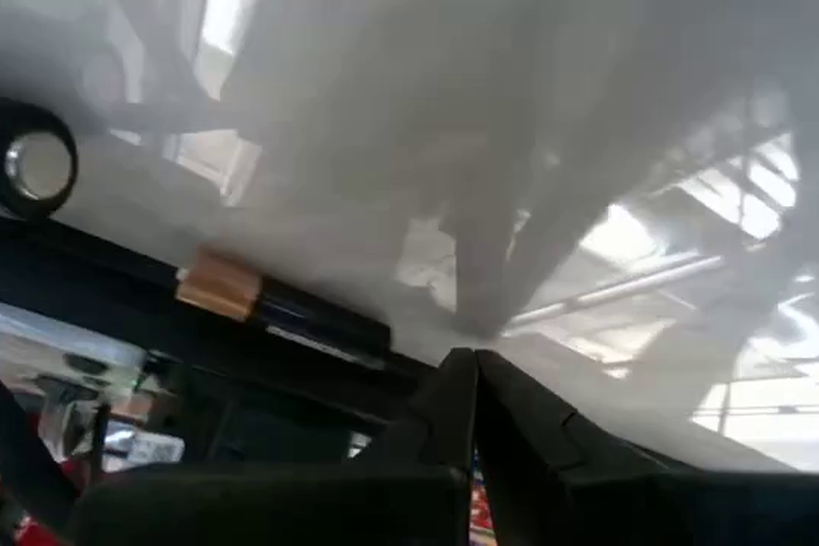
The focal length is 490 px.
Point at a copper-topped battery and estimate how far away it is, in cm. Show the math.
Pixel: (220, 287)
Opposite edges: (187, 272), (259, 298)
Span in pixels = sqrt((259 - 187)^2 + (298 - 272)^2) = 77 px
Physical span ≈ 1.4 cm
Distance = focal length * physical span / span in pixels = 490 * 1.4 / 77 = 8.9 cm
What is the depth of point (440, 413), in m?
0.07
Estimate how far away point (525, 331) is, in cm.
10.0
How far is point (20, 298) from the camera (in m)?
0.09
